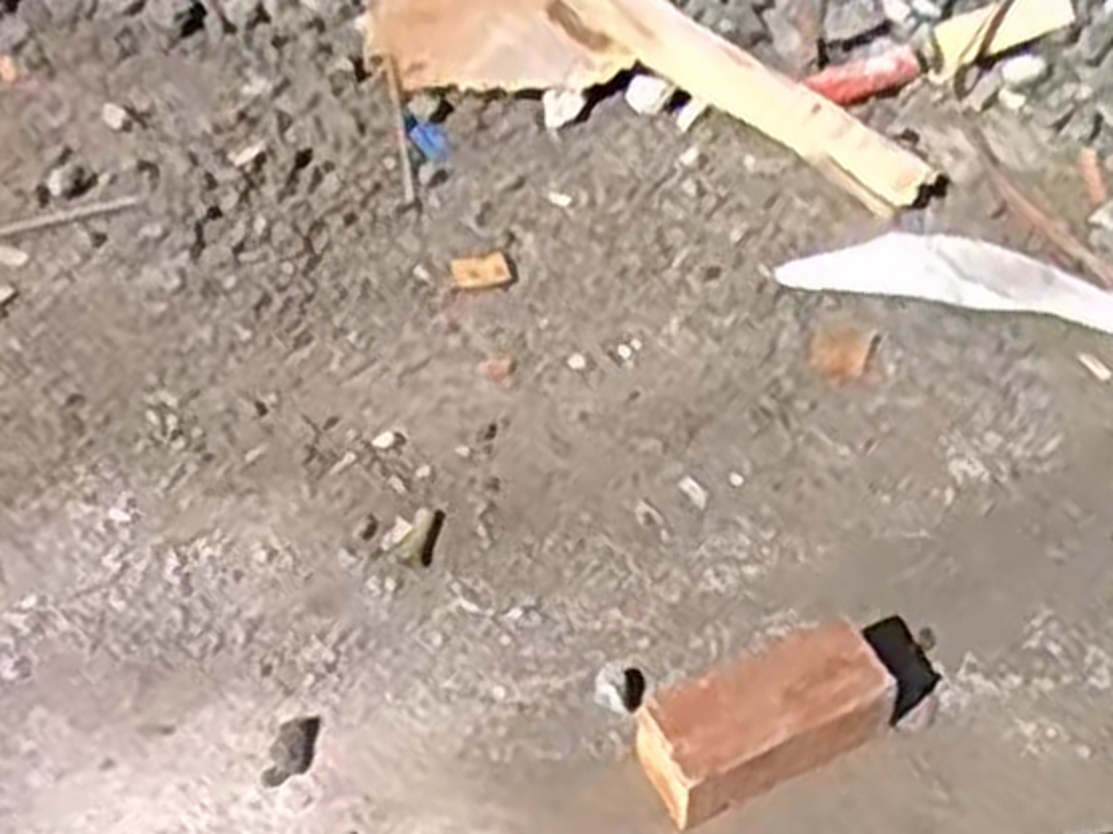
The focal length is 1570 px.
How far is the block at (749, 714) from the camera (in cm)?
67.0
